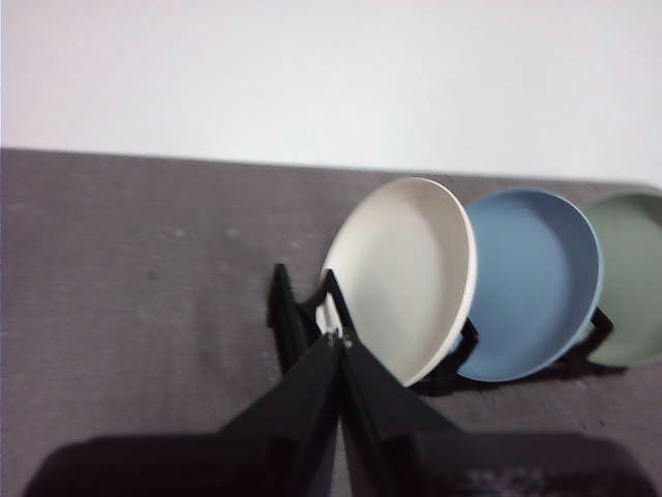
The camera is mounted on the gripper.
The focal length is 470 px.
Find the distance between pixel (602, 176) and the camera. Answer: 100.2 centimetres
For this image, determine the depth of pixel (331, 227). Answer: 67.2 centimetres
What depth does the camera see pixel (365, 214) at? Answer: 49.3 centimetres
